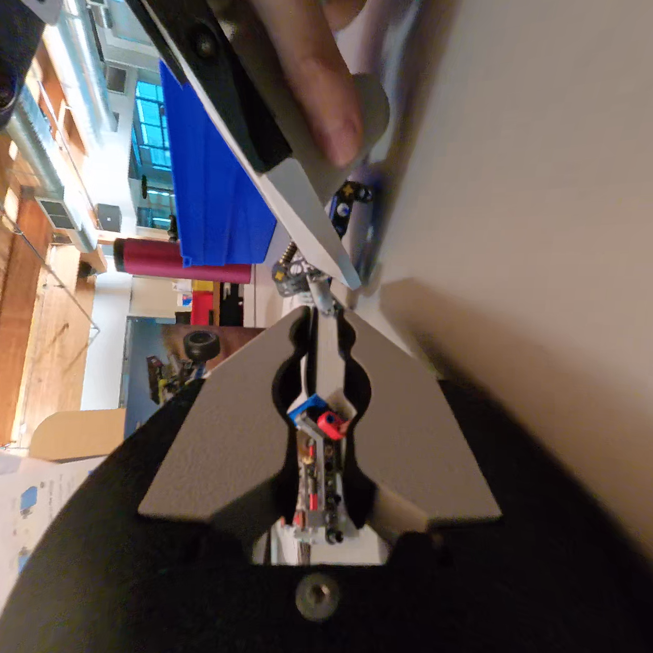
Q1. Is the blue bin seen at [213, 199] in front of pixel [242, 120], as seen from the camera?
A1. Nope

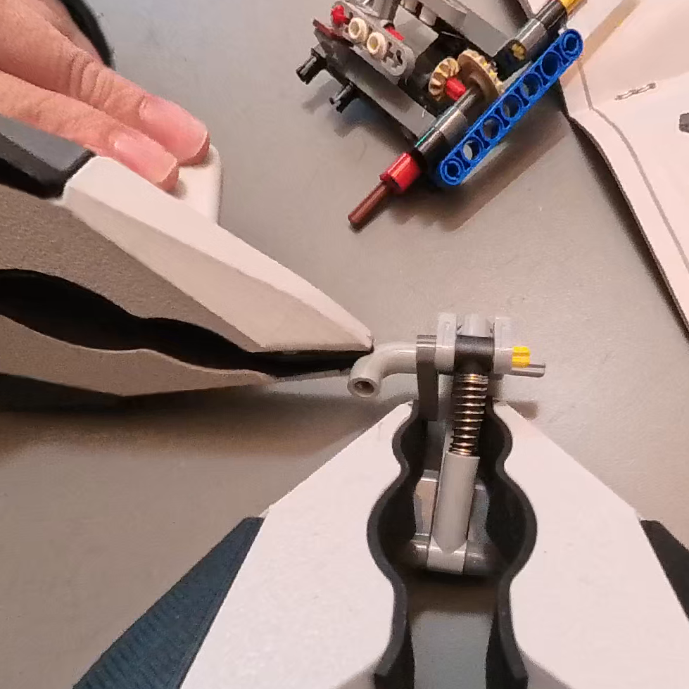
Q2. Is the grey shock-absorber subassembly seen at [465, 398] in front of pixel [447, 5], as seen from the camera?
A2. Yep

